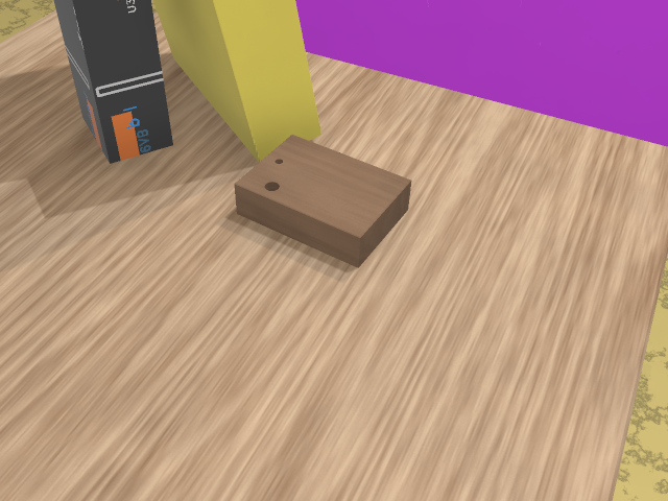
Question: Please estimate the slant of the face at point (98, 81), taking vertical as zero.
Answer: approximately 0 deg

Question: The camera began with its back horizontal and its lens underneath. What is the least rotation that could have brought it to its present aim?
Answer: approximately 46 deg

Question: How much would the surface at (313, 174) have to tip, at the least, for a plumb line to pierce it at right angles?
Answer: approximately 0 deg

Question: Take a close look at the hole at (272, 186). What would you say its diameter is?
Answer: approximately 9 millimeters

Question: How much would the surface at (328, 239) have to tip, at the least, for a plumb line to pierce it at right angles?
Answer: approximately 90 deg

